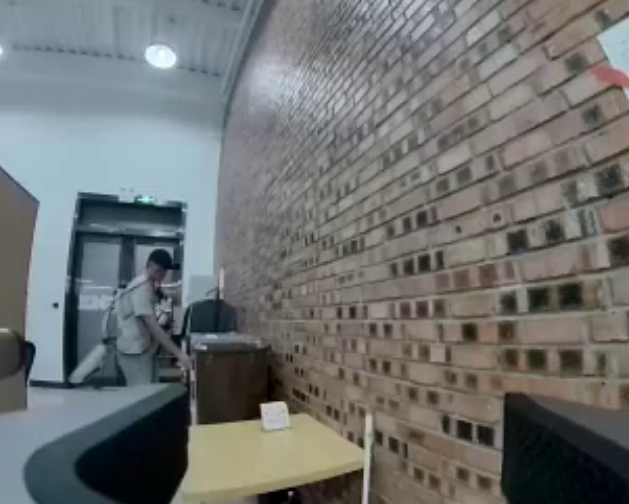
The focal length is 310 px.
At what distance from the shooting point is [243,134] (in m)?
3.592

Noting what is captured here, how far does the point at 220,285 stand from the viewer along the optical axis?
14.845 feet

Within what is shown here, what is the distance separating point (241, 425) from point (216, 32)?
19.032 ft

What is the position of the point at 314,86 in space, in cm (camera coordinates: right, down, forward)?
(-1.0, -91.0, 161.9)

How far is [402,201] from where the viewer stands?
913 millimetres

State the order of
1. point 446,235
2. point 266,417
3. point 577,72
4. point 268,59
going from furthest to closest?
point 268,59, point 266,417, point 446,235, point 577,72

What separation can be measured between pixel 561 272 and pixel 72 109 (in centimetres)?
706.6

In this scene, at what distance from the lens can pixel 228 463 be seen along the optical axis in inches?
36.67

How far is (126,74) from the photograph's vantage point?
17.116ft

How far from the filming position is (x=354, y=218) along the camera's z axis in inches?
45.92

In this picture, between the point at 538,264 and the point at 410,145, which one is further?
the point at 410,145

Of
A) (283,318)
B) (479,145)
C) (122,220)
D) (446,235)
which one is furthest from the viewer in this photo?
(122,220)

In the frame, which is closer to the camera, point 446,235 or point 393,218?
point 446,235

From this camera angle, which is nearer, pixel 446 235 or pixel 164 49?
pixel 446 235

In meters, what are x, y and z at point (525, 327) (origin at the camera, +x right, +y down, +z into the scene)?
(0.410, 0.152, 0.535)

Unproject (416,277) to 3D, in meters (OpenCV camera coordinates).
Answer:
(0.281, 0.070, 0.839)

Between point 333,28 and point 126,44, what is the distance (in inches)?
218.34

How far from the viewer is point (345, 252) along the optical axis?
47.68 inches

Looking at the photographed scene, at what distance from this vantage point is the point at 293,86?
195.1cm

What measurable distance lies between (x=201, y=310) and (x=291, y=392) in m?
1.772

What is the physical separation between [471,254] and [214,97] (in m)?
6.661

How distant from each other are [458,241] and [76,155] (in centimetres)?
638.5

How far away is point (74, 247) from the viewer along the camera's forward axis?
4.732 metres
